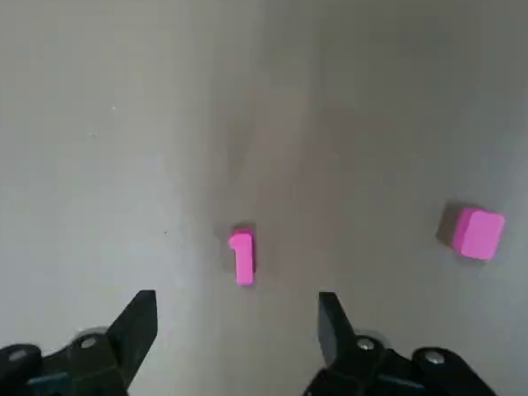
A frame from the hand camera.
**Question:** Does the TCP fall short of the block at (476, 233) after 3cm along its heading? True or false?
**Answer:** true

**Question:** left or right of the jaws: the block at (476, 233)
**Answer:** right

